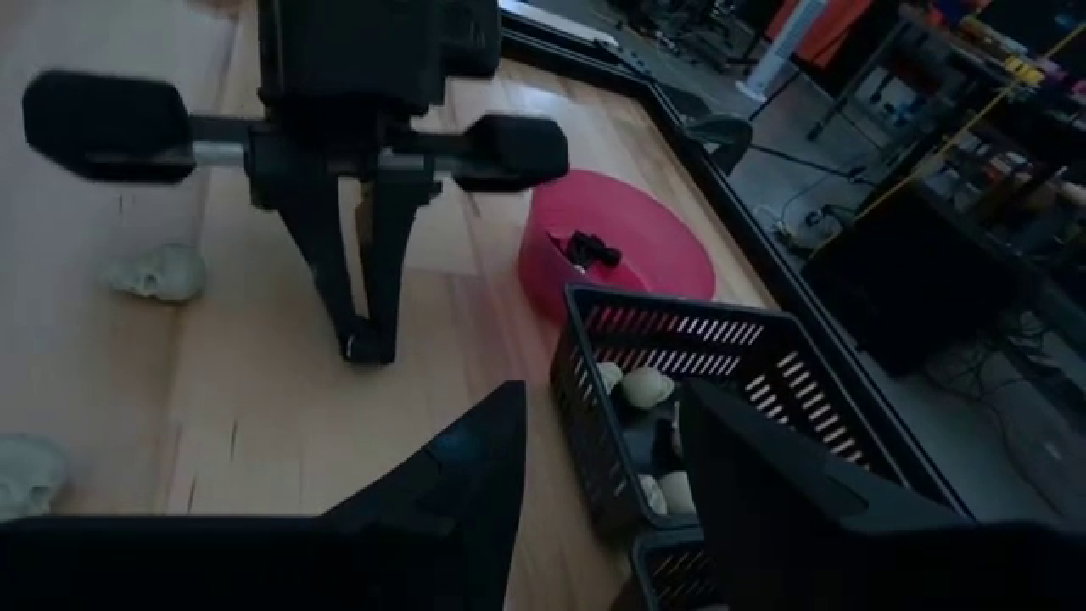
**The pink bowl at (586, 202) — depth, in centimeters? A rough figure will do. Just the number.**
36

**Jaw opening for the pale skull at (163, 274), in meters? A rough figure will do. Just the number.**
0.02

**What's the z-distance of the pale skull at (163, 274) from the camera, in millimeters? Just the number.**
210

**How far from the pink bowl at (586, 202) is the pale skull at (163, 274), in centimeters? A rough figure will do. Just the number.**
24

